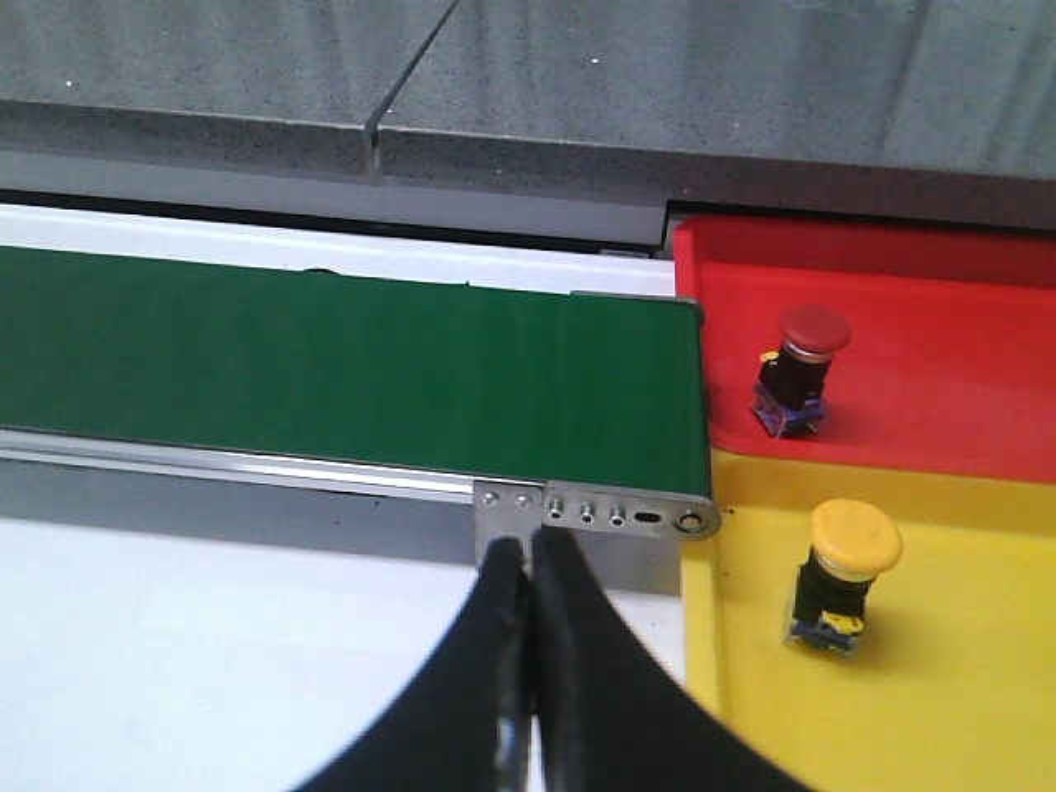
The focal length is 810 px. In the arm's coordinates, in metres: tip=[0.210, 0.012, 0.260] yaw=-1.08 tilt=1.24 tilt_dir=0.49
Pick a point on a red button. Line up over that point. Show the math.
Red button: pixel (801, 370)
Going straight down, the gripper lands: below the picture
Gap right in the picture ≈ 0.148 m
Gap up in the picture ≈ 0.283 m
Picture right, in the arm's axes = (cos(yaw), sin(yaw)) = (cos(-1.08), sin(-1.08)) = (0.471, -0.882)
Picture up, in the arm's axes = (-sin(yaw), cos(yaw)) = (0.882, 0.471)
Move = gap right · picture right + gap up · picture up = 0.148 · (0.471, -0.882) + 0.283 · (0.882, 0.471) = (0.319, 0.003) m
Goal = tip + move = (0.210, 0.012) + (0.319, 0.003) = (0.529, 0.015) m
Distance to move = √(0.319² + 0.003²) = 0.319 m
Lined up before moving (within 0.02 m)? 0.319 ≥ 0.02, so no
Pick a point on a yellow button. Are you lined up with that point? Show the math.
Yellow button: pixel (843, 573)
Going straight down, the gripper lands: below the picture
Gap right in the picture ≈ 0.126 m
Gap up in the picture ≈ 0.141 m
Picture right, in the arm's axes = (cos(yaw), sin(yaw)) = (cos(-1.08), sin(-1.08)) = (0.471, -0.882)
Picture up, in the arm's axes = (-sin(yaw), cos(yaw)) = (0.882, 0.471)
Move = gap right · picture right + gap up · picture up = 0.126 · (0.471, -0.882) + 0.141 · (0.882, 0.471) = (0.184, -0.045) m
Goal = tip + move = (0.210, 0.012) + (0.184, -0.045) = (0.394, -0.033) m
Distance to move = √(0.184² + (-0.045)²) = 0.189 m
Lined up (within 0.02 m)? 0.189 ≥ 0.02, so no
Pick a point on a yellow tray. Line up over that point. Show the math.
Yellow tray: pixel (957, 660)
Going straight down, the gripper lands: below the picture
Gap right in the picture ≈ 0.193 m
Gap up in the picture ≈ 0.141 m
Picture right, in the arm's axes = (cos(yaw), sin(yaw)) = (cos(-1.08), sin(-1.08)) = (0.471, -0.882)
Picture up, in the arm's axes = (-sin(yaw), cos(yaw)) = (0.882, 0.471)
Move = gap right · picture right + gap up · picture up = 0.193 · (0.471, -0.882) + 0.141 · (0.882, 0.471) = (0.215, -0.104) m
Goal = tip + move = (0.210, 0.012) + (0.215, -0.104) = (0.425, -0.092) m
Distance to move = √(0.215² + (-0.104)²) = 0.239 m
Lined up before moving (within 0.02 m)? 0.239 ≥ 0.02, so no
